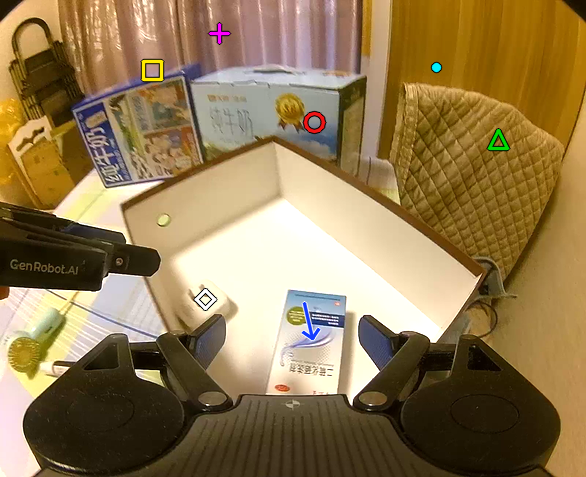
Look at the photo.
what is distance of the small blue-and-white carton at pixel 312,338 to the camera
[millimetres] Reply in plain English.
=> 256 mm.
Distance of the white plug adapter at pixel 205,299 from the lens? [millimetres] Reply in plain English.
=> It's 304 mm away.
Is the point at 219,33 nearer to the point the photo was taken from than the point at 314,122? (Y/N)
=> N
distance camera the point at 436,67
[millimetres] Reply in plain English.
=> Somewhere near 368 mm.
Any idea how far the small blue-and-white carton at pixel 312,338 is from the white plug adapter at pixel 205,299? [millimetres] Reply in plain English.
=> About 132 mm apart.
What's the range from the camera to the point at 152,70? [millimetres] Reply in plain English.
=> Maybe 1141 mm.
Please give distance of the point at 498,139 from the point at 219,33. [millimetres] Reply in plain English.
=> That's roughly 1269 mm.
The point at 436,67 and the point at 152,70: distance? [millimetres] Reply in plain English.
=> I get 1479 mm.
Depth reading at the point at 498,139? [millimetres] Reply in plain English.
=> It's about 389 mm away.
